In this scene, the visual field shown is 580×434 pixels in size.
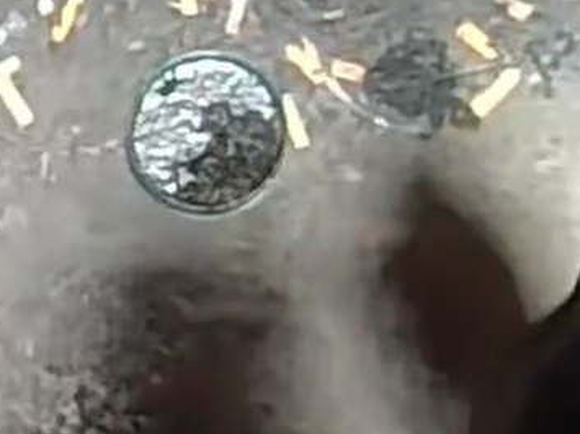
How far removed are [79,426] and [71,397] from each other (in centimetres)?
2.0

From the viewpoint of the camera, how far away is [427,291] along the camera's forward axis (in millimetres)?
830

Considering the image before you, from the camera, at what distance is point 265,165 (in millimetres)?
798

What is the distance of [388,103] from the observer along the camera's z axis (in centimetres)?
83.4

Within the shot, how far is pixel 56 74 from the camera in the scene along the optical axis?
0.82 meters

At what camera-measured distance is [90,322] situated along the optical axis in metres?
0.81

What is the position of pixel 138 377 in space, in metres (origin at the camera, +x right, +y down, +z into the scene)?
(-0.095, 0.102, 0.817)

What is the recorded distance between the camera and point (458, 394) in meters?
0.82

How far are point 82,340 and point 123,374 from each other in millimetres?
34

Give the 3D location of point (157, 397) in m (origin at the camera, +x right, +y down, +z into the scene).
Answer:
(-0.083, 0.114, 0.816)

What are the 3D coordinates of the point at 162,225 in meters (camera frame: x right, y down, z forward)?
(-0.080, 0.005, 0.821)

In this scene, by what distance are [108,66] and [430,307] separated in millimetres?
252

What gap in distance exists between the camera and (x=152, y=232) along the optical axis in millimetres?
820

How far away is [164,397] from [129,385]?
0.076ft

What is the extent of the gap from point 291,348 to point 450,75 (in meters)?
0.19

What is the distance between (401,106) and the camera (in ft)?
2.74

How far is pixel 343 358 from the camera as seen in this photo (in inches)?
32.52

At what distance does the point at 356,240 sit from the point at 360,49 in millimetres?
118
